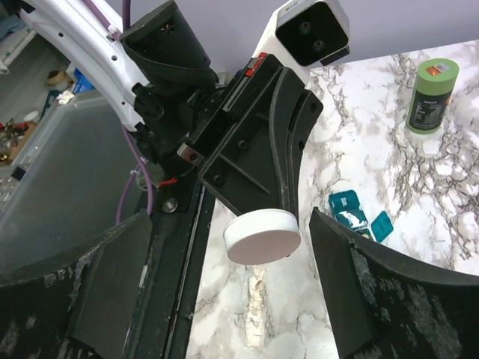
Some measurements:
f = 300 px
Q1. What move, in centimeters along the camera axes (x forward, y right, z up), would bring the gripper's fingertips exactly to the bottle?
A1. 24.5, 27.1, 16.1

